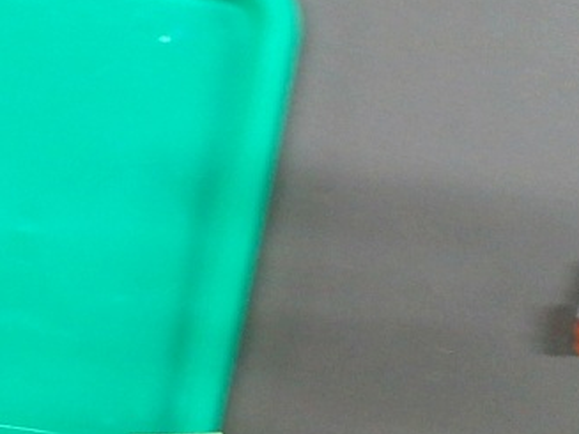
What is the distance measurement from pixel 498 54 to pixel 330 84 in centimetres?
9.3

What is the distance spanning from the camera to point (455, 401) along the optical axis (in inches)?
18.14

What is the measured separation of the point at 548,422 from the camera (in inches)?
18.69

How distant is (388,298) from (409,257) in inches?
1.13

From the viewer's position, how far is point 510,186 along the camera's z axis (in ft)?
1.39

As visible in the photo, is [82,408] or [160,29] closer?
[160,29]

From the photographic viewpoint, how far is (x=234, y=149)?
1.232 ft

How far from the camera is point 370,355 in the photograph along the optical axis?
443 mm

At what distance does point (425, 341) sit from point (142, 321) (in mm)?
181

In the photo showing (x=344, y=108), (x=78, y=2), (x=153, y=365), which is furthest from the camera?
(x=153, y=365)

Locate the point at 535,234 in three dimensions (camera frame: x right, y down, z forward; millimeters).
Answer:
(148, 12, 433)

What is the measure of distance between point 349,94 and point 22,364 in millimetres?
258

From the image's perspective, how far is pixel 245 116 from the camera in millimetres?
365

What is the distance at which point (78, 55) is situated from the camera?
0.37m

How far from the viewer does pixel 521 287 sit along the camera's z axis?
1.451 ft

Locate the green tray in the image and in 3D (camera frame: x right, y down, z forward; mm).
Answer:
(15, 183), at (-157, -19, 381)

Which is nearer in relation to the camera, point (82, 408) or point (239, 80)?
point (239, 80)

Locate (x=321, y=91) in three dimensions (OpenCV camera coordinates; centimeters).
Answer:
(1.7, -6.9, 39.2)
